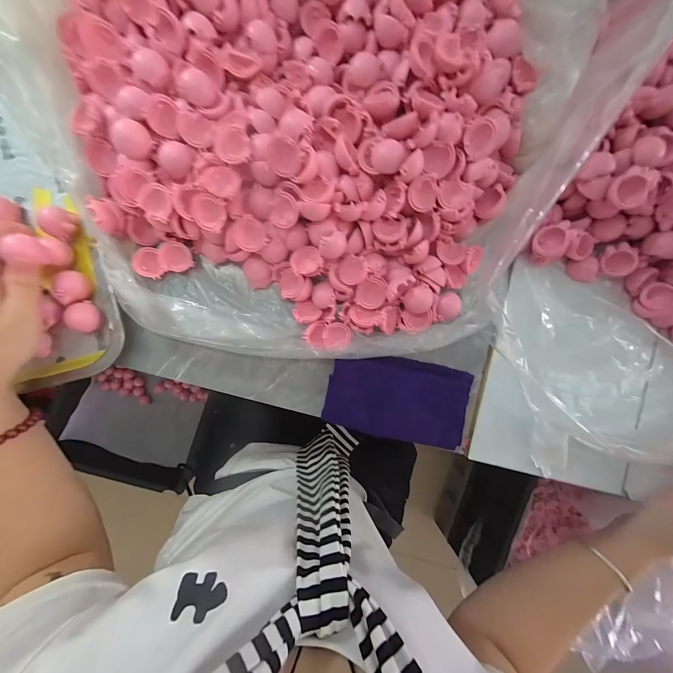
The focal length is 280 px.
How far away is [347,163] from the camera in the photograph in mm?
246

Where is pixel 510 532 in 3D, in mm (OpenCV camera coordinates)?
(478, 538, 781)

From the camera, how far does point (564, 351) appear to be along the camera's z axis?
0.319m

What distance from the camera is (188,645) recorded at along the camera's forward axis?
15.8 cm

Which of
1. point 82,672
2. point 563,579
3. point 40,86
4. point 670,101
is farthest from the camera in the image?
point 563,579

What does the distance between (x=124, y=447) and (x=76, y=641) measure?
90.6cm

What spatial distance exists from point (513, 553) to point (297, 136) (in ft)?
3.472

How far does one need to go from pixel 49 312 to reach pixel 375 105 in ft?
1.184

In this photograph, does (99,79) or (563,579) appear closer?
(99,79)

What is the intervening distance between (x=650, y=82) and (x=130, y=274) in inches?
20.13

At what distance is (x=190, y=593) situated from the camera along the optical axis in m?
0.181

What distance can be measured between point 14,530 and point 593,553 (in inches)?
22.67

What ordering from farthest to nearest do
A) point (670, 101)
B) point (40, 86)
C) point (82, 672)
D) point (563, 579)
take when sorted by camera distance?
point (563, 579) > point (670, 101) > point (40, 86) > point (82, 672)

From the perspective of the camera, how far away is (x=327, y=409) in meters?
0.304

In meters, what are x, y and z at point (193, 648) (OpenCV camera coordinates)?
(-0.079, 0.172, 0.157)

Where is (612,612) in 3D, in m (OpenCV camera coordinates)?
(0.692, 0.690, 0.711)

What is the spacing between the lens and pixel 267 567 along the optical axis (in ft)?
0.652

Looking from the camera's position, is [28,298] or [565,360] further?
[565,360]

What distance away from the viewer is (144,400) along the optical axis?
2.849 feet

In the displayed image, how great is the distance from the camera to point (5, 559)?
0.803ft

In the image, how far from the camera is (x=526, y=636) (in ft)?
1.004

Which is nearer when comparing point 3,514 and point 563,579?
point 3,514

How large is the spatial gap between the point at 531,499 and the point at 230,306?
915mm
